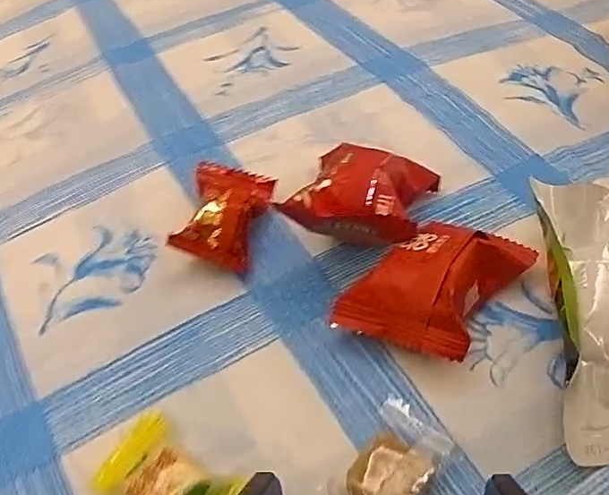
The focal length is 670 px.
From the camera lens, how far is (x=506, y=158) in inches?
11.62

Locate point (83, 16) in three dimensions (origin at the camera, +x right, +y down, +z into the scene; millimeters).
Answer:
(-158, -165, 437)

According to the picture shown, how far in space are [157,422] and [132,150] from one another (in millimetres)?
156

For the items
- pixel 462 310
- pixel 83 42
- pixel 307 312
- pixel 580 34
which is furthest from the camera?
pixel 83 42

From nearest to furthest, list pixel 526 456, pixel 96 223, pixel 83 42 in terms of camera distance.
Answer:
pixel 526 456 → pixel 96 223 → pixel 83 42

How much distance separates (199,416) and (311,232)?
9.0cm

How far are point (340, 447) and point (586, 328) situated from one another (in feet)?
0.294

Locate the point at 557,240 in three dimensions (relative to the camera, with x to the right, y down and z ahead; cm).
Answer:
(9.1, -0.4, 23.1)

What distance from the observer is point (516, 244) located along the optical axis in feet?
0.791

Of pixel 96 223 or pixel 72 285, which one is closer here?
pixel 72 285

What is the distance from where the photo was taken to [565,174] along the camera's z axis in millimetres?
285

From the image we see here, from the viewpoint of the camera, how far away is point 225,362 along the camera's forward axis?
0.232 metres

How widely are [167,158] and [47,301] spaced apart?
9.0 centimetres

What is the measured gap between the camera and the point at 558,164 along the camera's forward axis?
0.949 feet

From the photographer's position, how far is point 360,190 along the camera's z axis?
241 mm

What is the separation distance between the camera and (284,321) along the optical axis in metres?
0.242

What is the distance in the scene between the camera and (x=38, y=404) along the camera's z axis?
0.227 meters

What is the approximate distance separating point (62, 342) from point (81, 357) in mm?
13

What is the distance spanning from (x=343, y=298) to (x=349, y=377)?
1.06 inches

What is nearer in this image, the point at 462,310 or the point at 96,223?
the point at 462,310

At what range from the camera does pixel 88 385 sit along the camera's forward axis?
23.0 centimetres

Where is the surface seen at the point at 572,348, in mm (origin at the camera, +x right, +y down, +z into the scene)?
(88, 32, 207)

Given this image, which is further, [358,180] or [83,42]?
[83,42]
